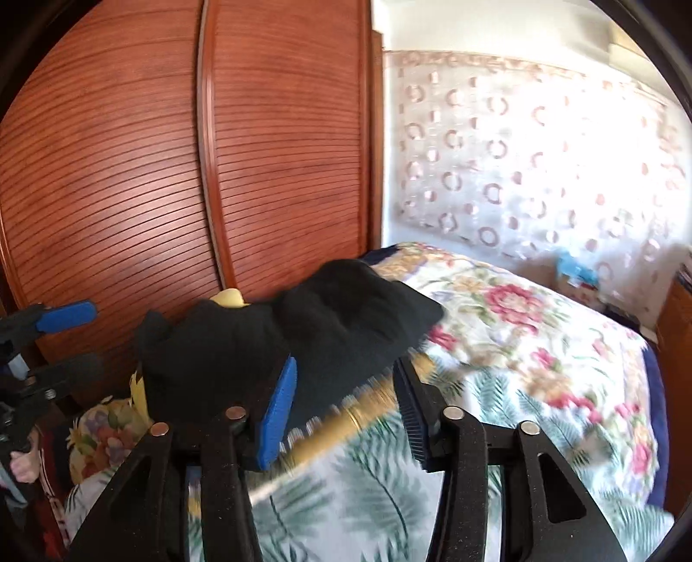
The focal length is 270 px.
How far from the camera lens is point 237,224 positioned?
0.513 meters

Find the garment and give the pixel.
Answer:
(302, 337)

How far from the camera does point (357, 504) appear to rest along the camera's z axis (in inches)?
7.90

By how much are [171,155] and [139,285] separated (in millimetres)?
241

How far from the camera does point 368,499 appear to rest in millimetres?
205

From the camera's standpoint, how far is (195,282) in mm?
478

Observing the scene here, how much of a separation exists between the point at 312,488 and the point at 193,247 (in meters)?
0.454

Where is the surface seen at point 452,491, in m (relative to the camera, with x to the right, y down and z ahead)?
(0.024, 0.045, 0.045)

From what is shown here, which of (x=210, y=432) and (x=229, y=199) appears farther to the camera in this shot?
(x=229, y=199)

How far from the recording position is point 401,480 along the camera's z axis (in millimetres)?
222

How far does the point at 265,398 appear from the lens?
78 mm

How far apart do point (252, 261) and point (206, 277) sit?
4.62 inches

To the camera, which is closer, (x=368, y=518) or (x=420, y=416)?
(x=420, y=416)

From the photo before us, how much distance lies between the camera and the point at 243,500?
4.2cm

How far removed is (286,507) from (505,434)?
0.236 m

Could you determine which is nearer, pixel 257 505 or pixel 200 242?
pixel 257 505

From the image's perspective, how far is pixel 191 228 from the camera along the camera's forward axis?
1.426 feet

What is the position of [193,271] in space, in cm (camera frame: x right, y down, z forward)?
(-30.3, -4.5, 46.8)
